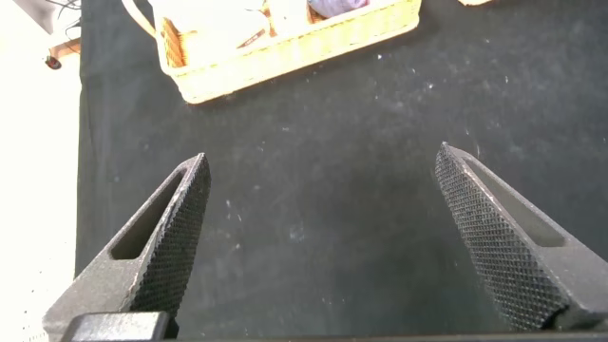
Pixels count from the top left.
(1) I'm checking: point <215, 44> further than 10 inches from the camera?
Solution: yes
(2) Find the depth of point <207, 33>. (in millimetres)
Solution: ~517 millimetres
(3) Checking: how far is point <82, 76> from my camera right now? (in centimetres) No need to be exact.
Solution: ~55 centimetres
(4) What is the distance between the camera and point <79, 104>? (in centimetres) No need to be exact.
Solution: ~52 centimetres
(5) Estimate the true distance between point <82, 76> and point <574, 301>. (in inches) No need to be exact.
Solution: ~27 inches
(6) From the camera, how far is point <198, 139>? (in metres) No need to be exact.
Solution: ~0.45 metres
